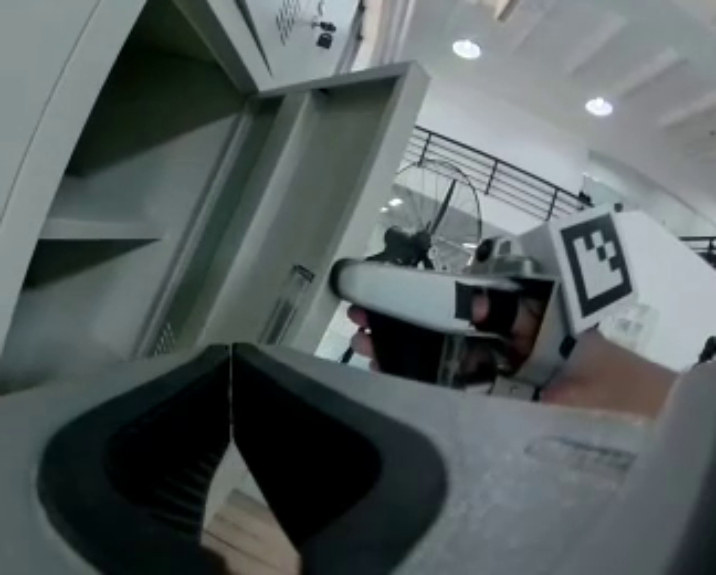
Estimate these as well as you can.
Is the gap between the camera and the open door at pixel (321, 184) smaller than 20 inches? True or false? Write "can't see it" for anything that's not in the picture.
true

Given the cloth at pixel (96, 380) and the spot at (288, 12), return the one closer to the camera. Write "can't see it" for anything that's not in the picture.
can't see it

